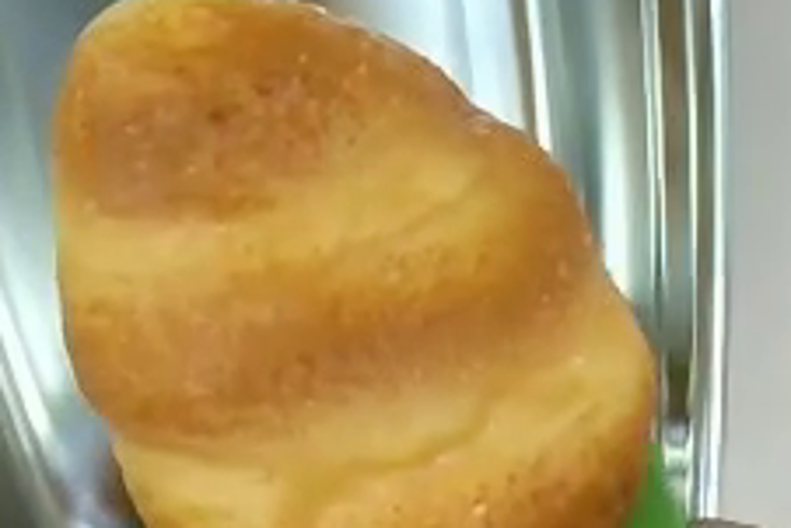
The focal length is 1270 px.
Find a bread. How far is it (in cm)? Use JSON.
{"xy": [362, 351], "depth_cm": 10.4}
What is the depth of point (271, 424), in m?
0.103
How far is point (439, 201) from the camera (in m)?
0.106
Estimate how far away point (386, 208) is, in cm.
10.5
